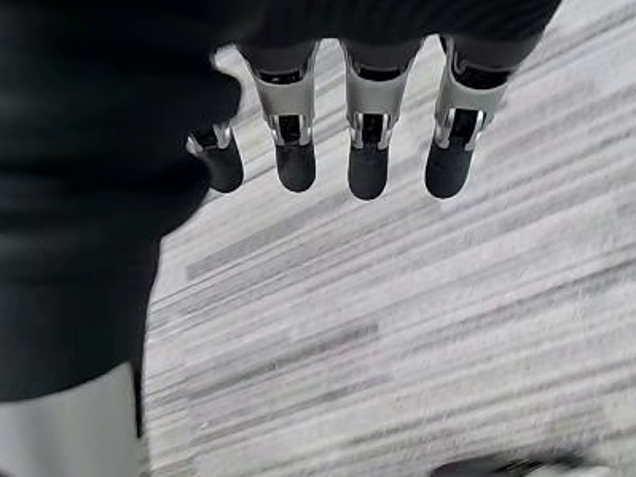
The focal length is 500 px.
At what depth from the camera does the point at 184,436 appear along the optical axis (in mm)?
738

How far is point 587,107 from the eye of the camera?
612 millimetres

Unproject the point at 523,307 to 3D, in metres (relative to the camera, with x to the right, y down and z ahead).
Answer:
(0.237, 0.079, 0.566)

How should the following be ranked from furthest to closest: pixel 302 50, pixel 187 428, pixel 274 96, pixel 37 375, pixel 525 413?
pixel 187 428, pixel 525 413, pixel 274 96, pixel 302 50, pixel 37 375

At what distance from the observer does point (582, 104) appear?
0.62m

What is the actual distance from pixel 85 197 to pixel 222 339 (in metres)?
0.74

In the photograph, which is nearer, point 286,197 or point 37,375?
point 37,375

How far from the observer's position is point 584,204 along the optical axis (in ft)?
1.88

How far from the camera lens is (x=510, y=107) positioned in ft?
2.16

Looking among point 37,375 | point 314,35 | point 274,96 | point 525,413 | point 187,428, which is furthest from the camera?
point 187,428

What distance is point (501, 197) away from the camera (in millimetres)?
624

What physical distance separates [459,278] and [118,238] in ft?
1.93

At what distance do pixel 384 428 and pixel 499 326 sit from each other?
18.6cm

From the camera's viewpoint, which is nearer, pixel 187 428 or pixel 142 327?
pixel 142 327

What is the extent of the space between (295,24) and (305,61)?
0.203ft

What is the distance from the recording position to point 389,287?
655 millimetres

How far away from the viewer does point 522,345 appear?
552 millimetres

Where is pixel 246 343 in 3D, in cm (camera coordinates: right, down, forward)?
(-10.7, 15.8, 73.9)

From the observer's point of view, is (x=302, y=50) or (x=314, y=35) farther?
(x=302, y=50)

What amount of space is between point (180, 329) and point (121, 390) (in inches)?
30.85

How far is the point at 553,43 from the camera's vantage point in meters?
0.66

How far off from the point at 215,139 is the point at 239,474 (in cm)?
63.7

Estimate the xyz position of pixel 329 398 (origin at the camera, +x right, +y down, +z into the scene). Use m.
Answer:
(0.015, 0.212, 0.643)
